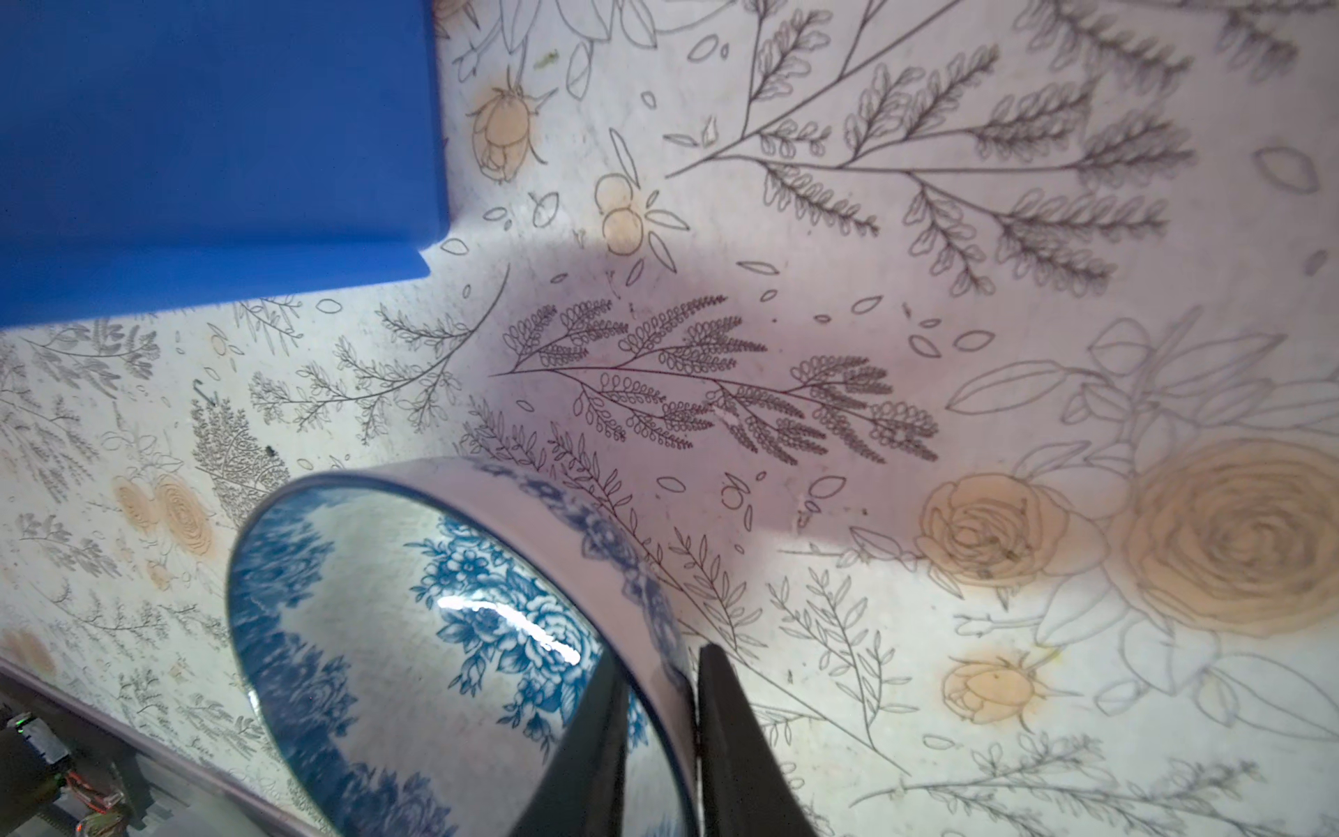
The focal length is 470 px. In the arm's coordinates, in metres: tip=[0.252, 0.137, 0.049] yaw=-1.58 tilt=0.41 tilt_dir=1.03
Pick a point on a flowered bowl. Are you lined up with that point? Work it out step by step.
Flowered bowl: pixel (434, 591)
Going straight down, the gripper lands at: (706, 564)
Error right in the picture ≈ -0.079 m
Error up in the picture ≈ -0.014 m
Picture right, in the arm's axes = (cos(yaw), sin(yaw)) = (cos(-1.58), sin(-1.58)) = (-0.009, -1.000)
Picture up, in the arm's axes = (-sin(yaw), cos(yaw)) = (1.000, -0.009)
Move = error right × picture right + error up × picture up = -0.079 × (-0.009, -1.000) + (-0.014) × (1.000, -0.009) = (-0.013, 0.079) m
Target = tip + move = (0.252, 0.137) + (-0.013, 0.079) = (0.239, 0.216) m
Length of the move = √((-0.013)² + 0.079²) = 0.080 m
Lined up (within 0.02 m)? 0.080 ≥ 0.02, so no
